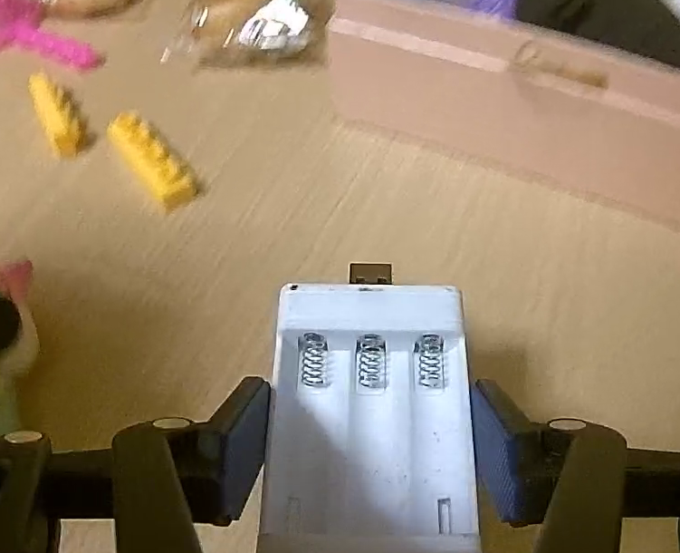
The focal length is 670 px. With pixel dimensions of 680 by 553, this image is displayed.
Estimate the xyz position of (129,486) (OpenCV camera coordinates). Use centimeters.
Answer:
(-2.6, 2.6, 8.0)

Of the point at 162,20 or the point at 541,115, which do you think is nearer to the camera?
the point at 541,115

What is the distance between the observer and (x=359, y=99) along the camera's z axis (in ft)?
0.982

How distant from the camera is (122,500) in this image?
0.076m

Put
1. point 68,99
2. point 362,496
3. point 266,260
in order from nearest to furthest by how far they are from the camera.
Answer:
point 362,496 → point 266,260 → point 68,99

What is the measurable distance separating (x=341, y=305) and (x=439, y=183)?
0.493 ft

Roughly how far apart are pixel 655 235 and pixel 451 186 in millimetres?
89

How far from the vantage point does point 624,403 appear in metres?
0.214

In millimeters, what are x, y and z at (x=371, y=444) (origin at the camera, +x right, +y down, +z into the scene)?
(6, 32, 129)

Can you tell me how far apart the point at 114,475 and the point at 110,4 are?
1.230 ft

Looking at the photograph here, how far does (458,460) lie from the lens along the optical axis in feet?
0.413

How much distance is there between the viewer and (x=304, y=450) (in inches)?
5.04

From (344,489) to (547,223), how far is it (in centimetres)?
17.8

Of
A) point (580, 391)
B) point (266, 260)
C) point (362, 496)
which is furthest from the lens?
point (266, 260)

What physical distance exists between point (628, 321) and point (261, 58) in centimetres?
22.8

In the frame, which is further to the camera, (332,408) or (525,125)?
(525,125)

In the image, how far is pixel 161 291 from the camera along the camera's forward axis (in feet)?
0.819

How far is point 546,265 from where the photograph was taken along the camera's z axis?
25.4 cm

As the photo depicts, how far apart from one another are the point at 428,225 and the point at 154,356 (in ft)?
0.384

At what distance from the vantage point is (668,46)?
0.266m

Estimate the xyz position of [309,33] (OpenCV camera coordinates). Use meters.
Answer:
(-0.016, -0.120, 0.325)

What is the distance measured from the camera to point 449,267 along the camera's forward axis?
25.4cm
